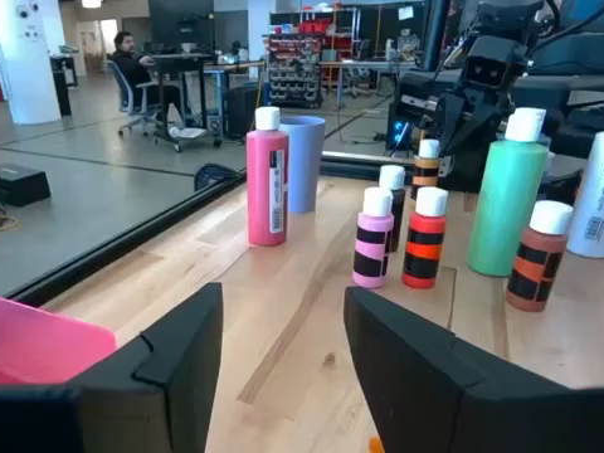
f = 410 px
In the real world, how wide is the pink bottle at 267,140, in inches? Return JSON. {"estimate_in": 1.8}
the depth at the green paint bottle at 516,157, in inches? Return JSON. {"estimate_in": 15.0}
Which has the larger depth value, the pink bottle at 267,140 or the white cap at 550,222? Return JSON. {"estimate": "pink bottle"}
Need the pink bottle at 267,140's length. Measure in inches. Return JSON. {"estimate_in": 6.0}
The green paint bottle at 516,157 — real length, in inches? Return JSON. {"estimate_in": 6.5}
